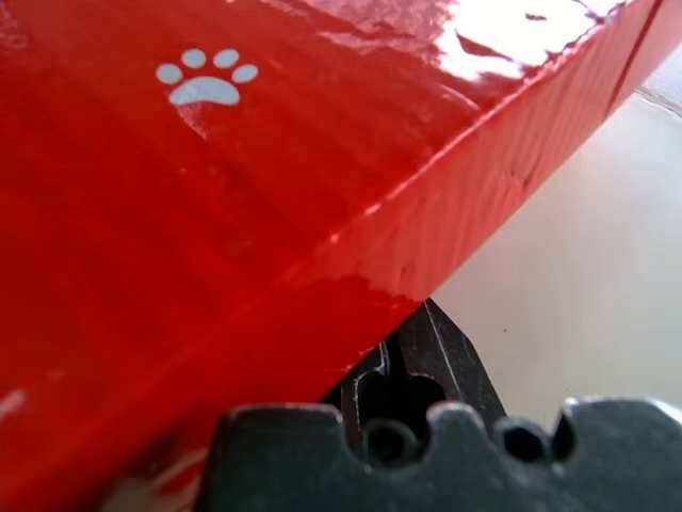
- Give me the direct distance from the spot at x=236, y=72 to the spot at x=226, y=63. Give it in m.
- ~0.003 metres
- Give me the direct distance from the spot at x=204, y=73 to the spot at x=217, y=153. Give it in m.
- ~0.016 metres
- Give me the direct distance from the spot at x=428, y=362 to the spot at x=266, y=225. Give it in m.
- ~0.034 metres
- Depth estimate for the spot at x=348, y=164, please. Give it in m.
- 0.067 metres.
